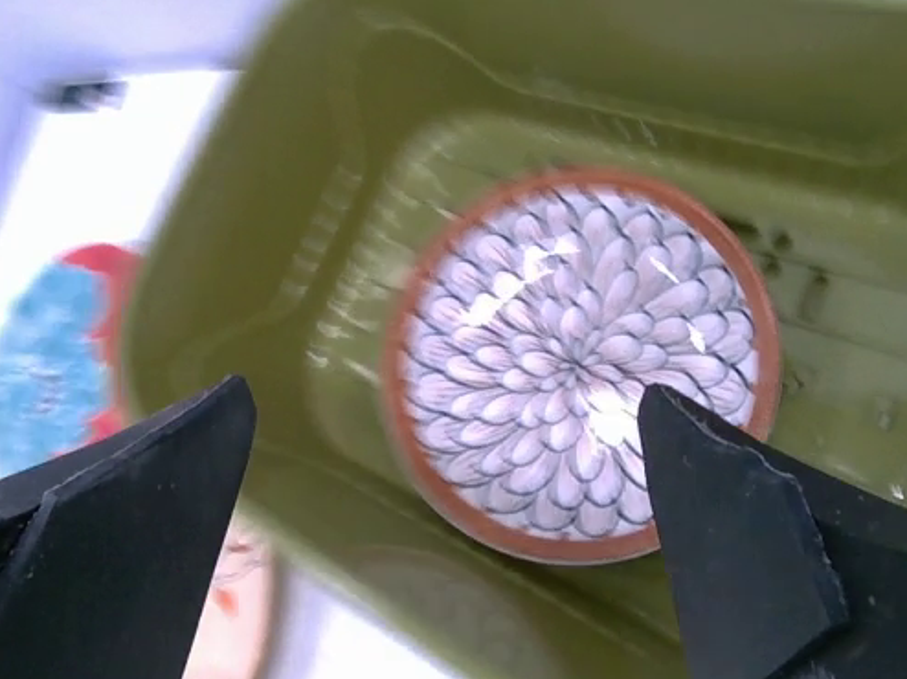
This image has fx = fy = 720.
Query: For alignment with the tan plate located at (586, 285), what lateral step should the arm take?
Result: 65mm to the right
Query: How far must the jaws travel forward to reach the level of the tan plate located at (586, 285)?
Result: 176mm
